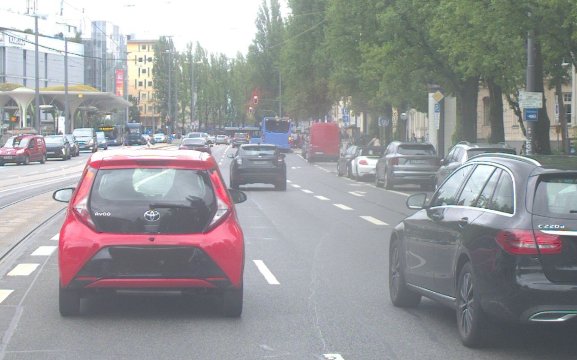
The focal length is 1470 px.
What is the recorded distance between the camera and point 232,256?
12.1 m

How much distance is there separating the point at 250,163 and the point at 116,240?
114ft

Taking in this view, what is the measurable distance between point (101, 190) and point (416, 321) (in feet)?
10.0

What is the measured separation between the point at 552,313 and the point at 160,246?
3.57 m

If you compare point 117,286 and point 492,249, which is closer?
point 492,249

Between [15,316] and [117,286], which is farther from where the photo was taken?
[15,316]

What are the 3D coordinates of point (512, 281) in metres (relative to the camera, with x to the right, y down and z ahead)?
(1.53, 0.69, 10.08)

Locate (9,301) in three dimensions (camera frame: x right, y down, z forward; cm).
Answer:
(-266, 115, 1400)

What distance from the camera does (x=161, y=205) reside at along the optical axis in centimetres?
1208

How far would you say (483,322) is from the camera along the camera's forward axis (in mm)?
10851

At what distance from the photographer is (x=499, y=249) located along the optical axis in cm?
989

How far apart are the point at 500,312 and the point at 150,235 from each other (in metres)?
3.11

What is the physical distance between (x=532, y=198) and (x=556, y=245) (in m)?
0.44

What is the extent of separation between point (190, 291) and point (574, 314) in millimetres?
3443

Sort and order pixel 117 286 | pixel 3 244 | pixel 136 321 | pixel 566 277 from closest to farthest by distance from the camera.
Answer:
pixel 566 277 < pixel 117 286 < pixel 136 321 < pixel 3 244

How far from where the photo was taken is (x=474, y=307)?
1146 centimetres

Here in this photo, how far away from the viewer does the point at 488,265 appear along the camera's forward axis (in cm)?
1061

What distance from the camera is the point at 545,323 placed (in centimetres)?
979

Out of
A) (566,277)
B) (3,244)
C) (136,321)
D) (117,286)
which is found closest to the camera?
(566,277)

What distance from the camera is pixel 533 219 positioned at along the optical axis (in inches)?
392

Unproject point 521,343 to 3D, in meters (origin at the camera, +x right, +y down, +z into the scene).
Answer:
(1.62, 1.13, 10.28)

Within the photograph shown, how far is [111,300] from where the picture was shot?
12404mm

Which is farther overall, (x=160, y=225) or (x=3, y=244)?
(x=3, y=244)
